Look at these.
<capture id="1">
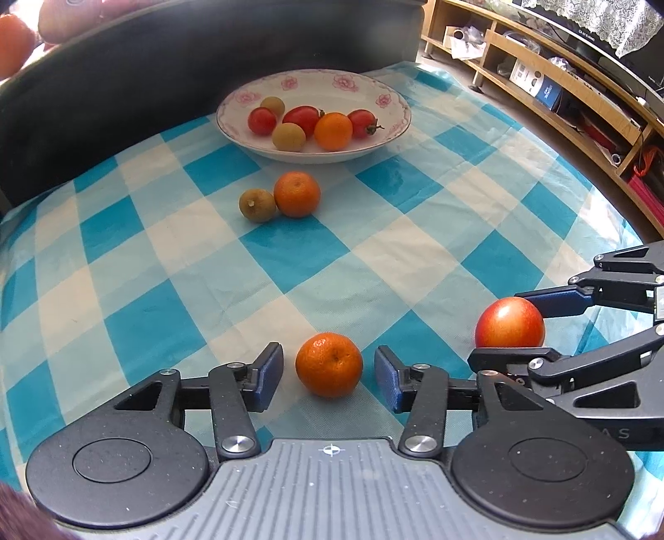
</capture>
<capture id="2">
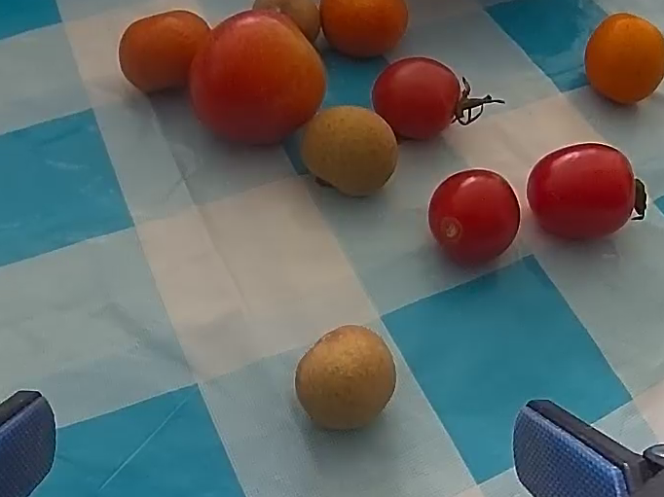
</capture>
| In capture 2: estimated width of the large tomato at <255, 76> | 4.2 cm. |
